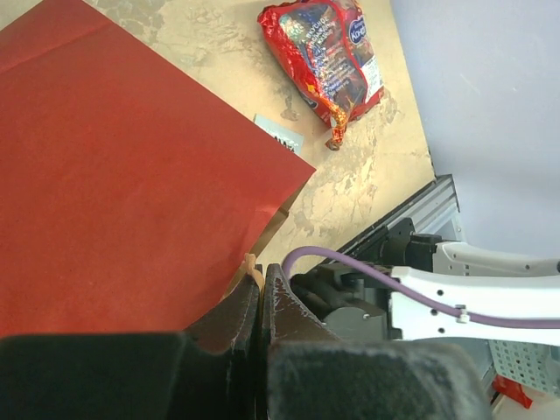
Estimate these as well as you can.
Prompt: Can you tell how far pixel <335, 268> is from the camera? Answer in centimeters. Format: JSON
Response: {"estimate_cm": 32.8}

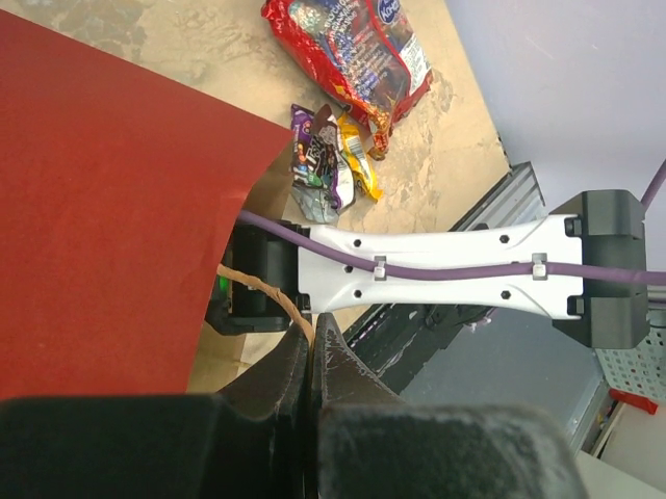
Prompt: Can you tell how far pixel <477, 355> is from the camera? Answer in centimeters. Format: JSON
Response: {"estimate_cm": 68.3}

